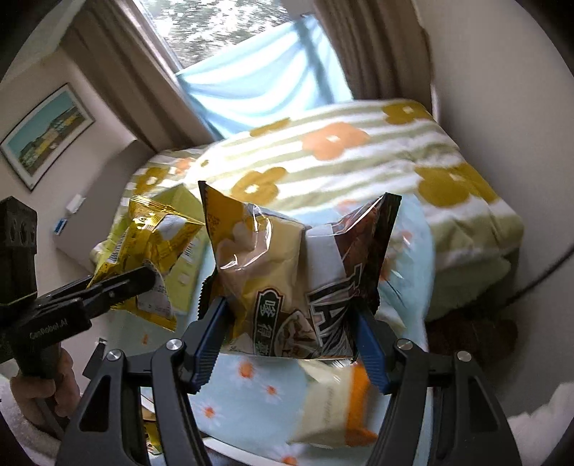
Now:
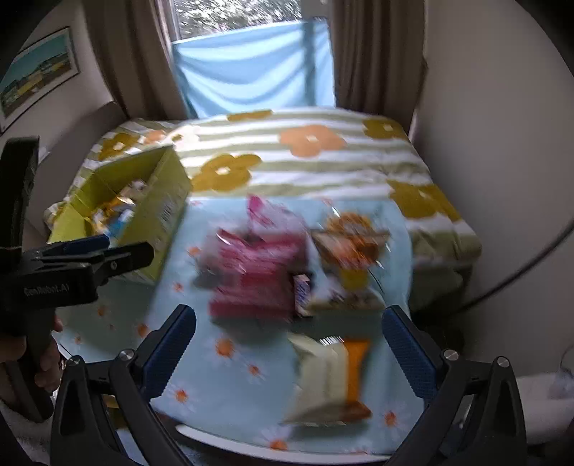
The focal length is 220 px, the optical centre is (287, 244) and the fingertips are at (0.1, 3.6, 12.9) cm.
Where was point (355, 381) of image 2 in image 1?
[357, 409]
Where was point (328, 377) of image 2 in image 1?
[329, 404]
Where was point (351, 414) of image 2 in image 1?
[355, 440]
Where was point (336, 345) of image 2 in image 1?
[345, 368]
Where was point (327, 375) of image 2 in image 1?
[328, 402]
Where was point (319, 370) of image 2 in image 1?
[321, 396]
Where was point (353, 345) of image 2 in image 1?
[361, 370]
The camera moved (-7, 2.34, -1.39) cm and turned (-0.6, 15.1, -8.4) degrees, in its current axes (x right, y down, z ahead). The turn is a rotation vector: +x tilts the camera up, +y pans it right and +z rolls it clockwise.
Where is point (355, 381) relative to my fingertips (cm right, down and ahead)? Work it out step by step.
In image 1: (357, 409)
Lens distortion: large, but it mostly cancels out here
Corrected for the turn = (357, 409) rotated by (0.6, -15.1, 8.4) degrees = (273, 404)
Shift in x = 273 - 355 = -82 px
Pixels from centre = 273 - 287 = -14 px
Depth = (focal length * move right - pixels from centre * move ahead) / shift = (220 * (-7) - (-14) * (-1.39)) / (-82) = (-1540 - 19.46) / (-82) = -1559.46 / (-82) = 19.0 cm
Right of the camera: about 7.2 cm
Down from the camera: about 14.4 cm
Offset = (right, down, depth) - fingertips = (7.2, 14.4, 19.0) - (0.1, 3.6, 12.9) = (7.1, 10.8, 6.1) cm
Would the fingertips close on that exact spot? no
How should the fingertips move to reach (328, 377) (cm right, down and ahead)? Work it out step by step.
In image 1: (329, 404)
Lens distortion: large, but it mostly cancels out here
Corrected for the turn = (329, 404) rotated by (0.6, -15.1, 8.4) degrees = (247, 400)
Shift in x = 247 - 328 = -81 px
Pixels from centre = 247 - 287 = -40 px
Depth = (focal length * move right - pixels from centre * move ahead) / shift = (220 * (-7) - (-40) * (-1.39)) / (-81) = (-1540 - 55.6) / (-81) = -1595.6 / (-81) = 19.7 cm
Right of the camera: about 4.3 cm
Down from the camera: about 13.9 cm
Offset = (right, down, depth) - fingertips = (4.3, 13.9, 19.7) - (0.1, 3.6, 12.9) = (4.2, 10.3, 6.8) cm
Would the fingertips close on that exact spot? no
